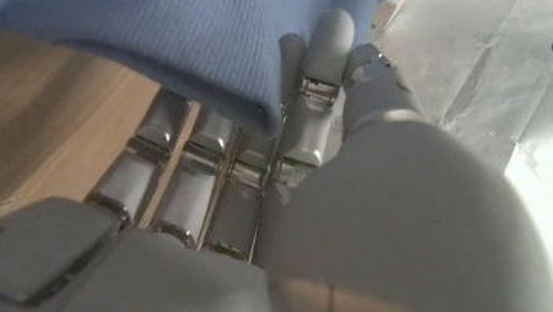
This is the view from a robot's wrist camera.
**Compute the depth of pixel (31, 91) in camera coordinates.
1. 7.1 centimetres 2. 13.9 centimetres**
2

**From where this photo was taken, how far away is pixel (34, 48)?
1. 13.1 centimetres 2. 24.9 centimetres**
1

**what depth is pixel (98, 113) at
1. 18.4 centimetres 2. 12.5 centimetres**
1

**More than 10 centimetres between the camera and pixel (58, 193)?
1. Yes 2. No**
1

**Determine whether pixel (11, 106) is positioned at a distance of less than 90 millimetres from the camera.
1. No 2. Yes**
1

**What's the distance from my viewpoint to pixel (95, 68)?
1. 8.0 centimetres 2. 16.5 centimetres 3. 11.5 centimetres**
2

